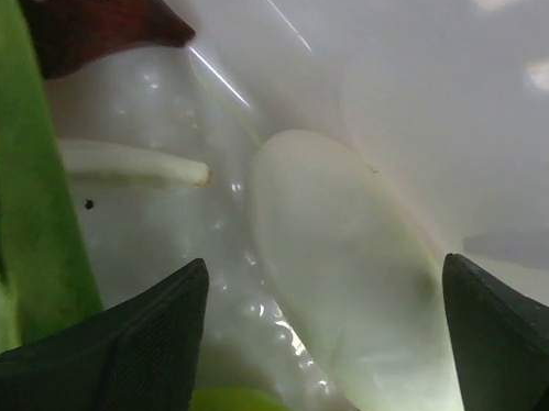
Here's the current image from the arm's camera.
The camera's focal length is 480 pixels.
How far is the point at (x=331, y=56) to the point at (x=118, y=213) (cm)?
10.0
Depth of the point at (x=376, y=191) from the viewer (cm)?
15.2
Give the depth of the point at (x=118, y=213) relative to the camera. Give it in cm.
18.6
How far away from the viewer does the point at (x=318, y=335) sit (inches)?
5.8
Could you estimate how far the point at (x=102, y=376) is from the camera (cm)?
8.1
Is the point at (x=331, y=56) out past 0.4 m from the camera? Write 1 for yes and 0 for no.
0
